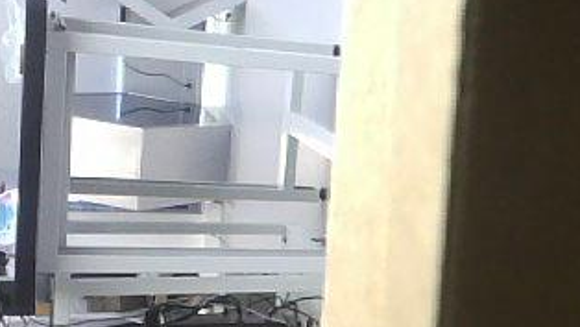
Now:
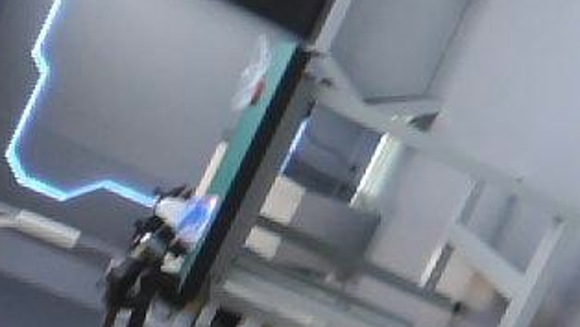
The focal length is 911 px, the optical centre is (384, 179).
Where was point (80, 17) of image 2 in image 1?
out of view
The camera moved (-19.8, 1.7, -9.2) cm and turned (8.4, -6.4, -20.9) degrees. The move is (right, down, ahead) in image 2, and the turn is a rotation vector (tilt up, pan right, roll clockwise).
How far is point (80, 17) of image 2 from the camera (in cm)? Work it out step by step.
In image 1: out of view, so can't triangulate
Estimated depth: about 483.4 cm
